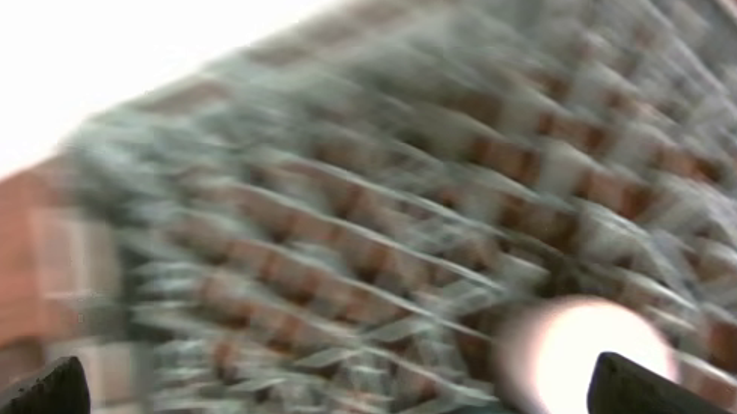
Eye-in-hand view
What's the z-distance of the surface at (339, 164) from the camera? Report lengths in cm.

39.8 cm

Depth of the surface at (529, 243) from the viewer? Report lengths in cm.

35.1 cm

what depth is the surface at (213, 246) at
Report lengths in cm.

38.8 cm

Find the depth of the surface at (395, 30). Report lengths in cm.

38.8 cm

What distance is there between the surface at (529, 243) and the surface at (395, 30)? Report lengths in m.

0.192 m

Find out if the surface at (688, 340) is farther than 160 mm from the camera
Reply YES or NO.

YES

